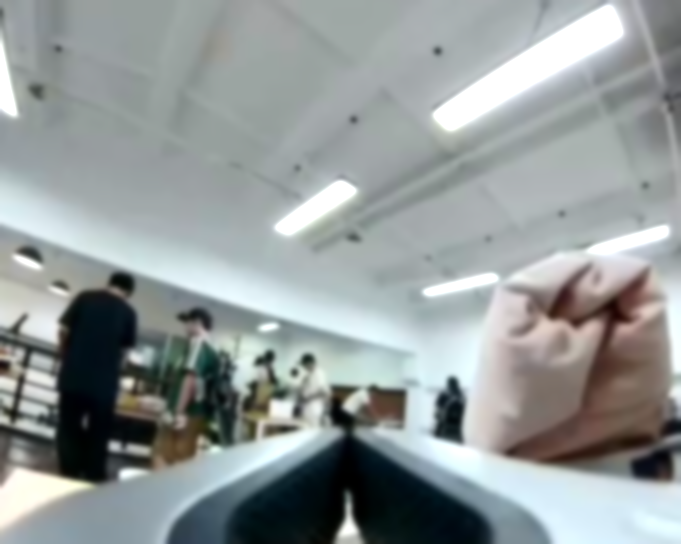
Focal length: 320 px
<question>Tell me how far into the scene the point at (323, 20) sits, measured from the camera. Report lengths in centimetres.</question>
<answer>202cm</answer>
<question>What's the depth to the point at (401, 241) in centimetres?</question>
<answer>449cm</answer>
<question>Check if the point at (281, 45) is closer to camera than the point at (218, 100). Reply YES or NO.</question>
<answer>YES</answer>
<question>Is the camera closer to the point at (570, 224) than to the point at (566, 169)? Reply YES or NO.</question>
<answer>NO</answer>
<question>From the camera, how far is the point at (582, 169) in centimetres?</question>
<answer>272cm</answer>
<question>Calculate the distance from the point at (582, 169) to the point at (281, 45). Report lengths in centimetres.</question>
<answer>311cm</answer>
